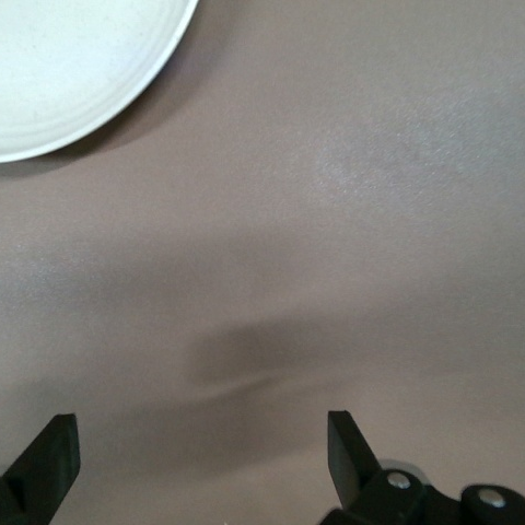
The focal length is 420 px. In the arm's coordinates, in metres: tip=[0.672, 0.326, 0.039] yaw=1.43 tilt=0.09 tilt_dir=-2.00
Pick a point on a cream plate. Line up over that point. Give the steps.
Cream plate: pixel (22, 78)
Going straight down, the gripper lands at: (216, 380)
Offset right in the image ≈ -0.084 m
Offset up in the image ≈ 0.143 m
Image right, in the arm's axes = (cos(yaw), sin(yaw)) = (cos(1.43), sin(1.43)) = (0.140, 0.990)
Image up, in the arm's axes = (-sin(yaw), cos(yaw)) = (-0.990, 0.140)
Move = offset right × image right + offset up × image up = -0.084 × (0.140, 0.990) + 0.143 × (-0.990, 0.140) = (-0.153, -0.063) m
Target = tip + move = (0.672, 0.326) + (-0.153, -0.063) = (0.519, 0.263) m
Distance to move = √((-0.153)² + (-0.063)²) = 0.165 m
Lined up before moving (within 0.02 m)? 0.165 ≥ 0.02, so no
